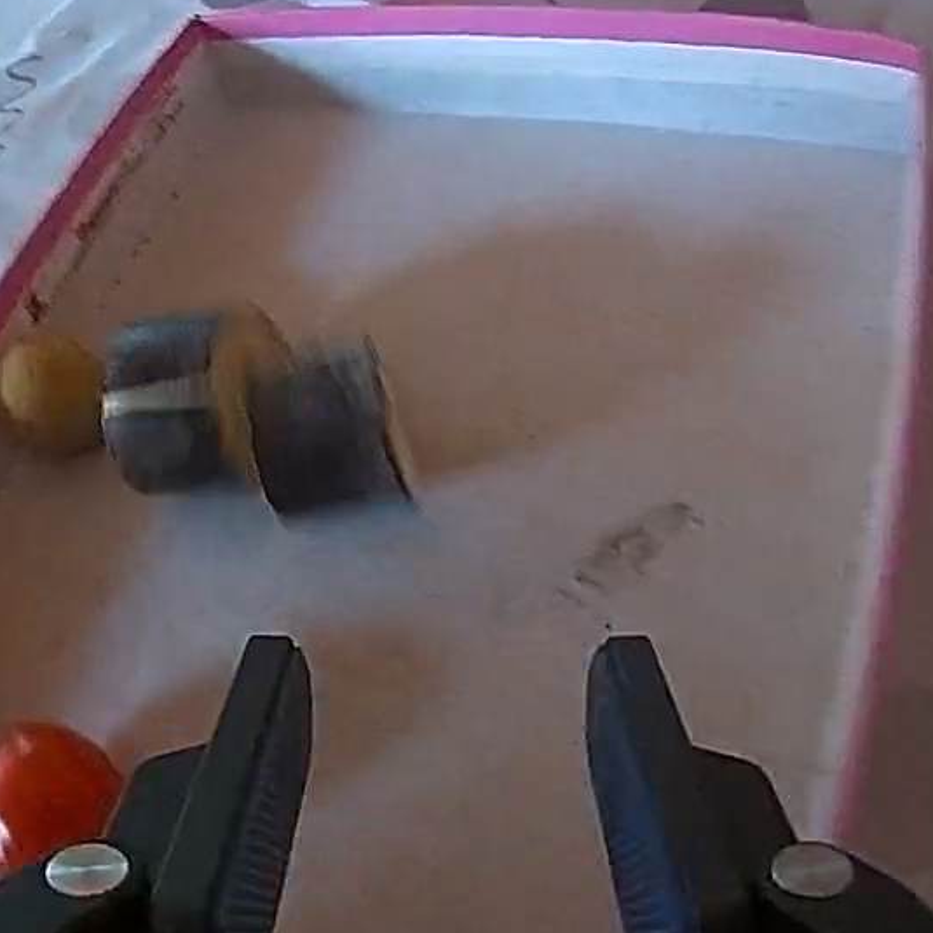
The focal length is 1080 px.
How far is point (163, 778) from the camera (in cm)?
9.3
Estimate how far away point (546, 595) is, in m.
0.18
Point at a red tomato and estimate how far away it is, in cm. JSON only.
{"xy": [47, 789], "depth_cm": 15.9}
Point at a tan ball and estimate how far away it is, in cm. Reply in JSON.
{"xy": [47, 379], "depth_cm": 21.3}
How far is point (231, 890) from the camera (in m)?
0.08
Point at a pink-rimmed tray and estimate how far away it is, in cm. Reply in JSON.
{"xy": [628, 253], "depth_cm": 22.2}
